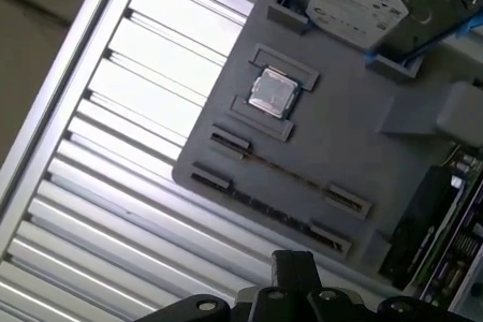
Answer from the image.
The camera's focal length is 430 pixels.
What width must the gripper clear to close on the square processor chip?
34mm

